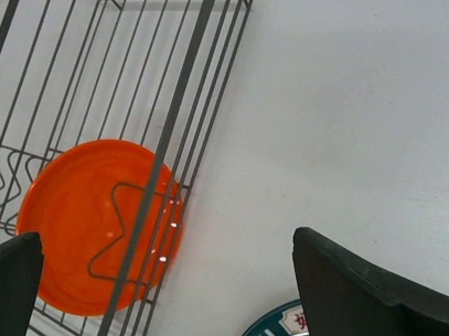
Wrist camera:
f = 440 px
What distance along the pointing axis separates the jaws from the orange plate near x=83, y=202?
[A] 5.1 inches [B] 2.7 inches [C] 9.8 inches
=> A
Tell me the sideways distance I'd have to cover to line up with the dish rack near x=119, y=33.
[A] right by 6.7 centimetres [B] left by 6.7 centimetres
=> B
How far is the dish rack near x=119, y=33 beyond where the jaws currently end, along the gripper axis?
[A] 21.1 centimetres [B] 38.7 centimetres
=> B
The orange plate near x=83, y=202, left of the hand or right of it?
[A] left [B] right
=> A
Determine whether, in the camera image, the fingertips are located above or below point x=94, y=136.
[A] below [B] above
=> A
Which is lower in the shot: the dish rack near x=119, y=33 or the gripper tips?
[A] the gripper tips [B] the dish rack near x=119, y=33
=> A
